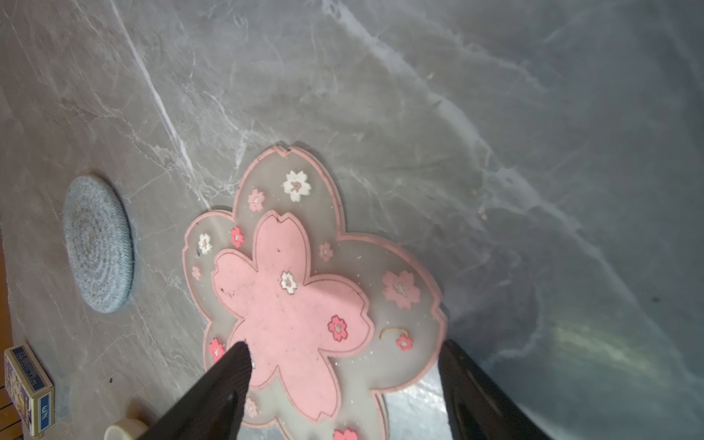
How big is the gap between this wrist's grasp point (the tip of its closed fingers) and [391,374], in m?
0.03

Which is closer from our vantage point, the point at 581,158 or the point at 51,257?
the point at 581,158

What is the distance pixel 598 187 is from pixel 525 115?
0.03m

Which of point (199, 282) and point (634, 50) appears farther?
point (199, 282)

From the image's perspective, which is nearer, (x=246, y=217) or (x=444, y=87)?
(x=444, y=87)

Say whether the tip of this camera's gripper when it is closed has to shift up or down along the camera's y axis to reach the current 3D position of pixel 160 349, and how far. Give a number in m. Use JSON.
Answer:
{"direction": "down", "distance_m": 0.045}

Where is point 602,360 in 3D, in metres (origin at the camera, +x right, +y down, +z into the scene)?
(0.081, 0.043, 0.077)

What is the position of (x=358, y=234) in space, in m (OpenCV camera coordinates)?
(0.006, 0.009, 0.108)

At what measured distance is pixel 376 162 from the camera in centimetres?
10.2

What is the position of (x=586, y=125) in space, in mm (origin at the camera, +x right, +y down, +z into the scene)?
(73, -24, 74)

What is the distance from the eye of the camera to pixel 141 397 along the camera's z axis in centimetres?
20.5

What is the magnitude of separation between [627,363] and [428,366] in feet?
0.20

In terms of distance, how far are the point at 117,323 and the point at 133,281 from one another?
5.2 cm

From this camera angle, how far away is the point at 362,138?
4.09 inches

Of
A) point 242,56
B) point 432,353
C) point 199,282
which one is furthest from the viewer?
point 199,282

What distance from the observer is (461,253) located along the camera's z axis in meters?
0.09

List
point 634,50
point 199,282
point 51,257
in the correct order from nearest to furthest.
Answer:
point 634,50 → point 199,282 → point 51,257

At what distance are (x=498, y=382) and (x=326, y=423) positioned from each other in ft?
0.28

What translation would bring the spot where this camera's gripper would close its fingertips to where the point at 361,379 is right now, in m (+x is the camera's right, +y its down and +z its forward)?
(0.009, 0.021, 0.020)

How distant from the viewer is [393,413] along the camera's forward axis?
0.11 meters

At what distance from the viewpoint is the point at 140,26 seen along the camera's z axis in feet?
0.53

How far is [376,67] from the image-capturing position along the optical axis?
3.88 inches

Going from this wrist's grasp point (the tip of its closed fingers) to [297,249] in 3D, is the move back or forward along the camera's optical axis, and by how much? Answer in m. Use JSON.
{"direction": "forward", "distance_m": 0.028}

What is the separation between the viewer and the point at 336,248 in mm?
114

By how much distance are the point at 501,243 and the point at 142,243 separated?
0.23 m

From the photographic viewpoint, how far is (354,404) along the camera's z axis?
0.12 metres

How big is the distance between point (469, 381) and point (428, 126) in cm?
7.9
